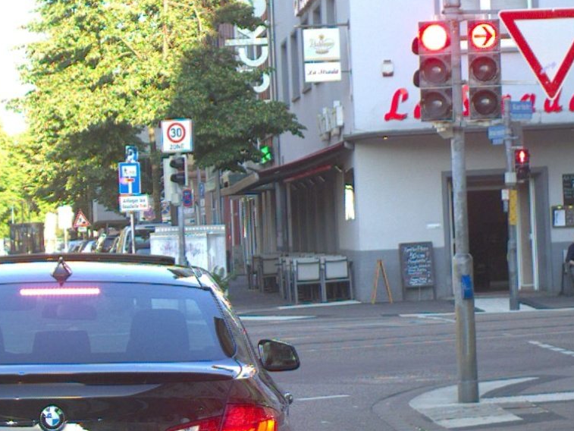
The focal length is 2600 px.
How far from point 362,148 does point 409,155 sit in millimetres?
1277

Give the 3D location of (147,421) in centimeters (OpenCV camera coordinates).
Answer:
(-48, 70, 885)

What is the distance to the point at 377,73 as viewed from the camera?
165 feet

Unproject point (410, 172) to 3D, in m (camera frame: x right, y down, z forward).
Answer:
(2.39, -0.82, 50.33)

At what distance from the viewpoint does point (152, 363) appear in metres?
8.87

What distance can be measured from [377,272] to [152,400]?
42.5m

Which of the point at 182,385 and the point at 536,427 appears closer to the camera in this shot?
the point at 182,385

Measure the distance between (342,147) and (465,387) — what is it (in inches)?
1387

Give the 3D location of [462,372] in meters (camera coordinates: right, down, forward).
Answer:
(1.73, 1.54, 25.73)

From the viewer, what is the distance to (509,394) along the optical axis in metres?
22.2

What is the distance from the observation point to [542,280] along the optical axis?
2075 inches

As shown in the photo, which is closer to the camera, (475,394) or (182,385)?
(182,385)

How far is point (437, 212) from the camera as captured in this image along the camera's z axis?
50.4m

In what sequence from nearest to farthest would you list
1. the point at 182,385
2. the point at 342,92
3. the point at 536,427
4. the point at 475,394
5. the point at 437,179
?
the point at 182,385, the point at 536,427, the point at 475,394, the point at 437,179, the point at 342,92

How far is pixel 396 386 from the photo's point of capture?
24.3 metres

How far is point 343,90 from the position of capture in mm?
57514

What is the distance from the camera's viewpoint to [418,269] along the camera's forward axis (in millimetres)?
50299

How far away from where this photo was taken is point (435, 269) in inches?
1978

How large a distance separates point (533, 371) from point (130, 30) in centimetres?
2911

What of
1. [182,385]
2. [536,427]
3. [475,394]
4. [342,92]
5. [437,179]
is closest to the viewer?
[182,385]

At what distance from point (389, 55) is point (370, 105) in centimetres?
160

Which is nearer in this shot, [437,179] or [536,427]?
[536,427]

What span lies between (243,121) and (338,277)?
13.0 ft
